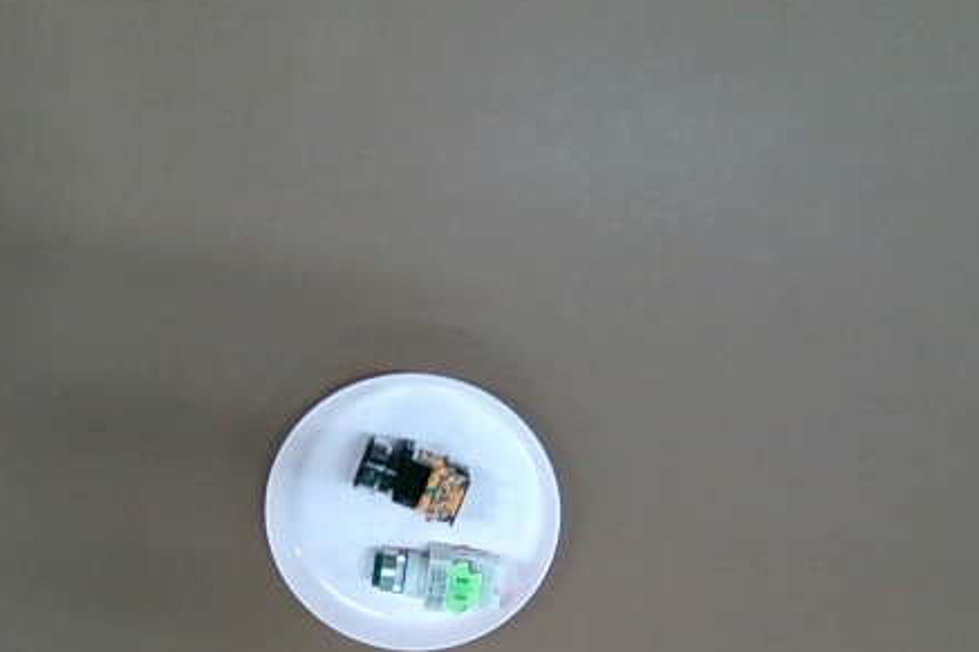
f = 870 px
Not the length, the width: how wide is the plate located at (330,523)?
around 0.184 metres
